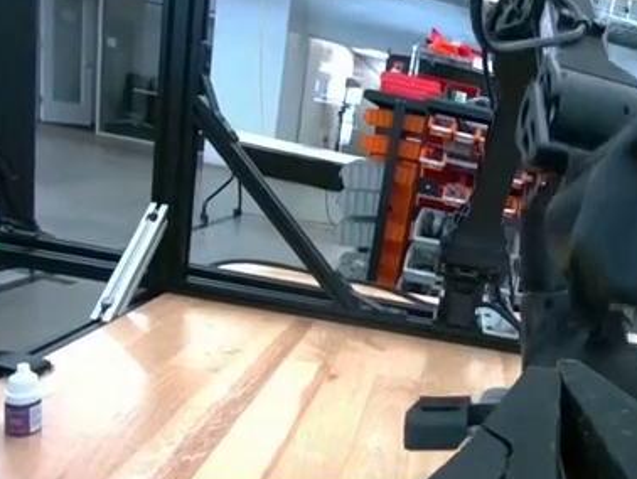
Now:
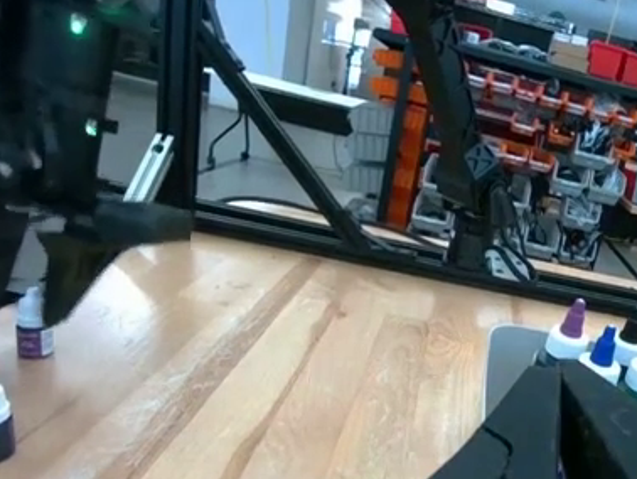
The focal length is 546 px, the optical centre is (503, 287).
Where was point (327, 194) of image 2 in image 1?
[318, 257]
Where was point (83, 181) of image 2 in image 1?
moved
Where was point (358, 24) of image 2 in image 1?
[349, 83]
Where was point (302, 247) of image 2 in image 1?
[293, 309]
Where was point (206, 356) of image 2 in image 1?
[195, 426]
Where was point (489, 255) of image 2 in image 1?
[479, 312]
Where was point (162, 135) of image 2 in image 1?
[157, 204]
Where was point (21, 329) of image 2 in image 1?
[9, 406]
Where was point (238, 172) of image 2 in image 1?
[230, 229]
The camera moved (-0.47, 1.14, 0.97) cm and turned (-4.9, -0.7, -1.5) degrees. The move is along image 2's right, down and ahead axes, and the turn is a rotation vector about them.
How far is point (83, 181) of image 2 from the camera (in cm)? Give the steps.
In image 1: it moved, so can't triangulate
Depth ≈ 34.2 cm
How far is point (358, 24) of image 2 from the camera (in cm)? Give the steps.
In image 1: (349, 83)
Lens distortion: small
Corrected for the turn = (349, 83) rotated by (4.9, 0.7, 1.5) degrees = (357, 25)
Disparity in x = 357 − 358 = -1 px, too small to triangulate
Depth ≈ 444.7 cm
